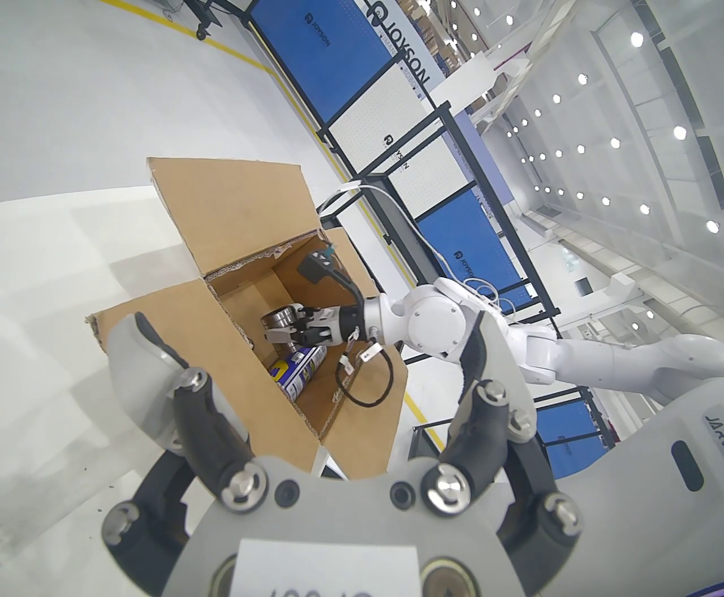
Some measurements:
Prompt: Find the depth of the surface at (557, 156). Tell me briefly.
Response: Estimated at 190.8 inches.

Prompt: How far into the scene is the surface at (343, 12), counting from the camera? Tell me briefly.
Response: About 96.2 inches.

Prompt: How far apart, point to point, are the surface at (615, 260) and the surface at (557, 156)? Tell me briefly.
Response: I get 85.3 inches.

Prompt: Estimate depth: the surface at (395, 409). Tell me briefly.
Response: Around 18.4 inches.

